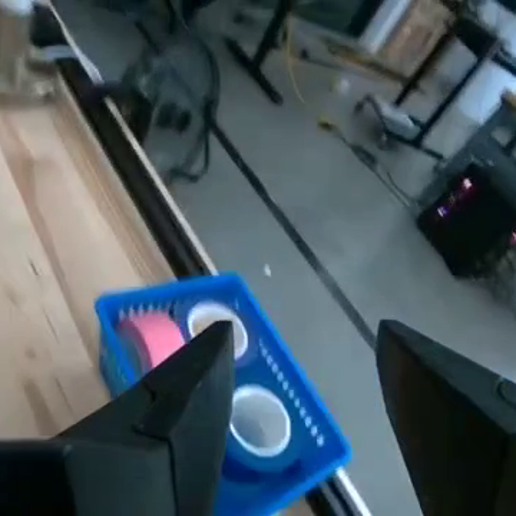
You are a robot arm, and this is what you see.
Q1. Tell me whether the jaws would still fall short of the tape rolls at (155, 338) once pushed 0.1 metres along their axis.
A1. Yep.

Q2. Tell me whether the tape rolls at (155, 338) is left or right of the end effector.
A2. Left.

